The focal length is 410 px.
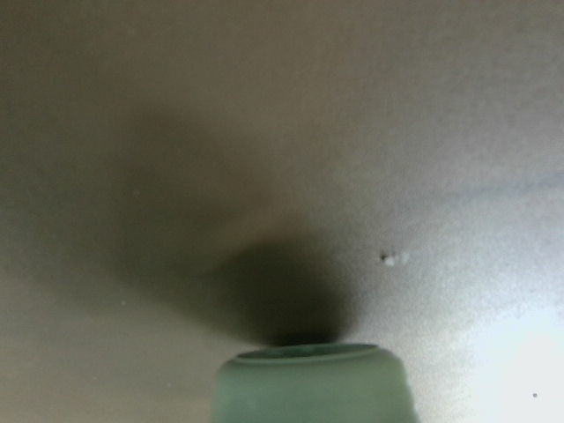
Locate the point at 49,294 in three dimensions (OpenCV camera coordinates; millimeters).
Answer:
(-69, 25, 121)

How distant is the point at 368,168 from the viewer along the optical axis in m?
0.084

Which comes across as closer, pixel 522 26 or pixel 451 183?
pixel 522 26

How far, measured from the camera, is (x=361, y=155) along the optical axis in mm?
81

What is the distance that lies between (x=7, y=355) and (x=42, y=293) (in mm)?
58

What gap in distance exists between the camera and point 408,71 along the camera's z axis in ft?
0.222

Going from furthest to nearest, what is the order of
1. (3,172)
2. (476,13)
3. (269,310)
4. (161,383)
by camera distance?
1. (161,383)
2. (269,310)
3. (3,172)
4. (476,13)

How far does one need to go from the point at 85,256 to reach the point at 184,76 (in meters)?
0.062

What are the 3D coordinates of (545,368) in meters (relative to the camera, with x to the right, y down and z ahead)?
(0.106, 0.064, 0.164)

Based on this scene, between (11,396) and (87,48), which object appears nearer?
(87,48)

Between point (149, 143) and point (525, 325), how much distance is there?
0.132 metres

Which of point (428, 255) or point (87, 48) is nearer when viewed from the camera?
point (87, 48)

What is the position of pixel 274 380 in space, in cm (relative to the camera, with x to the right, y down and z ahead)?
(-0.2, 4.9, 11.7)

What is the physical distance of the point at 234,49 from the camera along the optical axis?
6.5cm

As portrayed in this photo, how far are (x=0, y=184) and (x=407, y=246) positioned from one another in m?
0.095

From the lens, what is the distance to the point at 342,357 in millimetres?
126

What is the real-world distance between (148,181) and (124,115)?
1.6 centimetres

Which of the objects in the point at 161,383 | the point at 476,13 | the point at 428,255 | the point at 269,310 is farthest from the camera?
the point at 161,383

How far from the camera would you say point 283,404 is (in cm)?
11.1

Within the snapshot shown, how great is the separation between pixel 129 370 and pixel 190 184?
0.372ft

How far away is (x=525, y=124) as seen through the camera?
0.076 m

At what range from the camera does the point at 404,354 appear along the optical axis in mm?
153

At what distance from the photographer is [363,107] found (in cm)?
7.3
